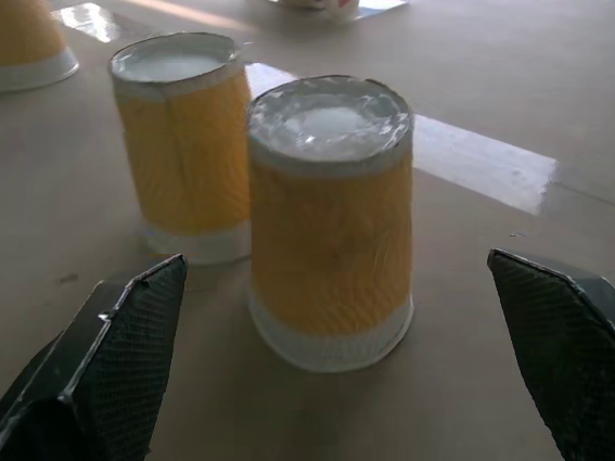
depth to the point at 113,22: 484 mm.
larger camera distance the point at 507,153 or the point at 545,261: The point at 507,153.
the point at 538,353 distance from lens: 84 mm.
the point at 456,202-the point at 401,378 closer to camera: The point at 401,378.
